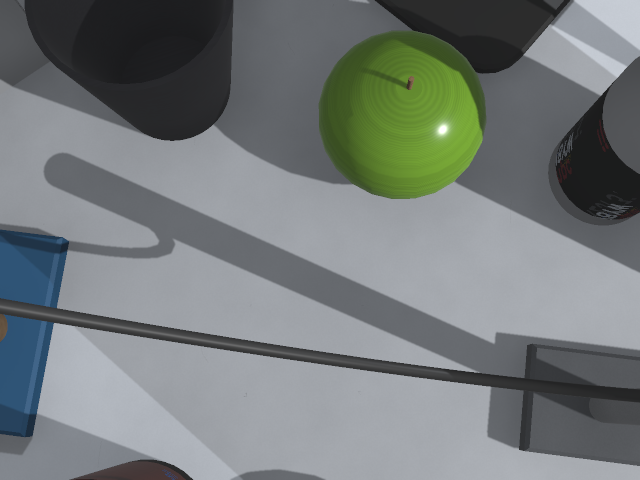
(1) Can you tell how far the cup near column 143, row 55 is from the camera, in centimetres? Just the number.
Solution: 45.6
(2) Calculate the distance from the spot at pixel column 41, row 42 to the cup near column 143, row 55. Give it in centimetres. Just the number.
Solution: 11.3
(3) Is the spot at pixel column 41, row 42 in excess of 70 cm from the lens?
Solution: No.
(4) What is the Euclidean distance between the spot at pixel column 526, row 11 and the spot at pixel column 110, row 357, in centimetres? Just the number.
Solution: 29.0
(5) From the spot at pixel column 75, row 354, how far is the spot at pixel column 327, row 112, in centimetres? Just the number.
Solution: 18.0
